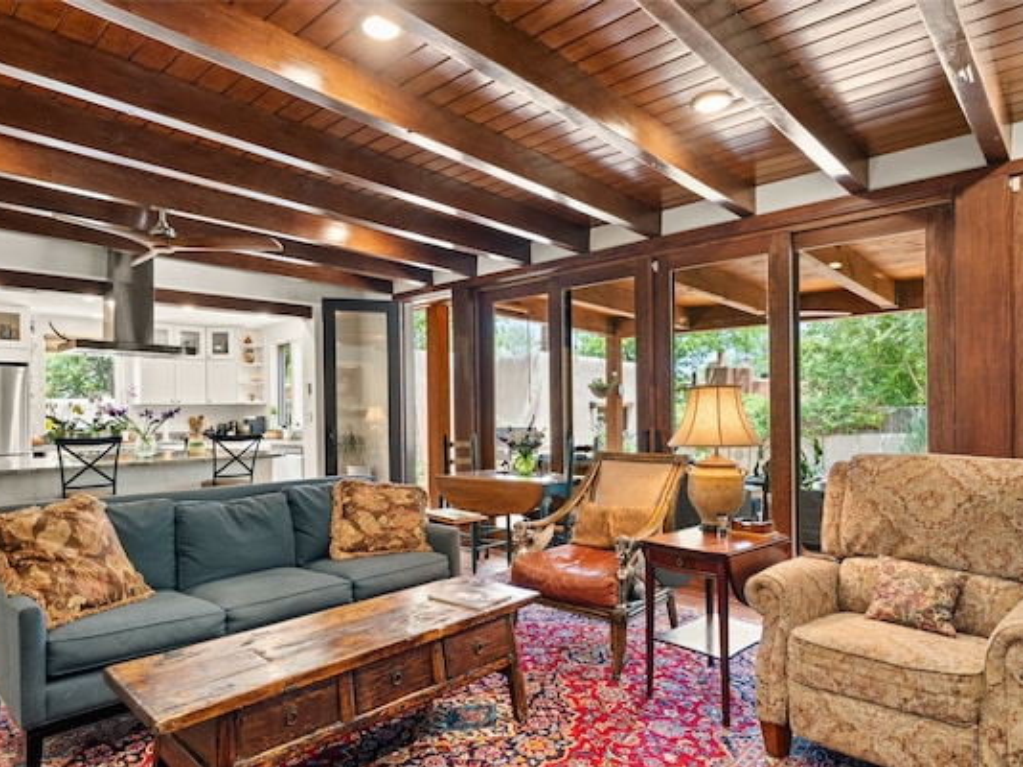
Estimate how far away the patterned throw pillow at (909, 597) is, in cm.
227.0
